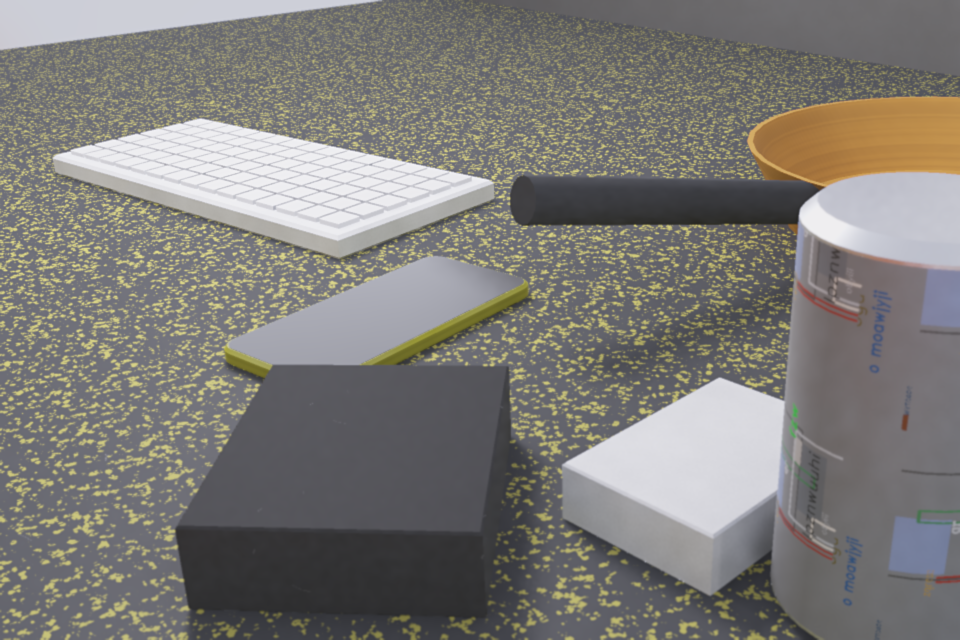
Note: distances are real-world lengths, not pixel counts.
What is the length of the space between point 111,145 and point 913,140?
0.548 m

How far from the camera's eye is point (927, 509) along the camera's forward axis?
0.278m

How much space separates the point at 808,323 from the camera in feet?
0.935

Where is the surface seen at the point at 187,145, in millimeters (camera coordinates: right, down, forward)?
(-208, -124, 794)

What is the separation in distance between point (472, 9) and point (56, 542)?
1204 millimetres

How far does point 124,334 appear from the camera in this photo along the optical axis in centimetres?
53.1

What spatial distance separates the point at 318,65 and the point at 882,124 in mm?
617

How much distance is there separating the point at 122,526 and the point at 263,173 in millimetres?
375

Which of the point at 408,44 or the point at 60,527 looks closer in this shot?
the point at 60,527

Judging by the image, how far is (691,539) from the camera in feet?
1.089

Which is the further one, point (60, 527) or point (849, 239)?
point (60, 527)

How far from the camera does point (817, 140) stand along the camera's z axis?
70.3 centimetres

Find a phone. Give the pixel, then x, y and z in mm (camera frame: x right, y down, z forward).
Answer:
(381, 318), at (-46, -1, 516)

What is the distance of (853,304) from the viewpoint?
26.9cm

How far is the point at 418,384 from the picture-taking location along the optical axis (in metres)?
0.404

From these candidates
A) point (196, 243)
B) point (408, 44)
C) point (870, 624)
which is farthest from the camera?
point (408, 44)

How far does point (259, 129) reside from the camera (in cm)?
90.0

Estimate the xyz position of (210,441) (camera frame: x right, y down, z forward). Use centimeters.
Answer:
(-10.4, 4.7, 43.3)
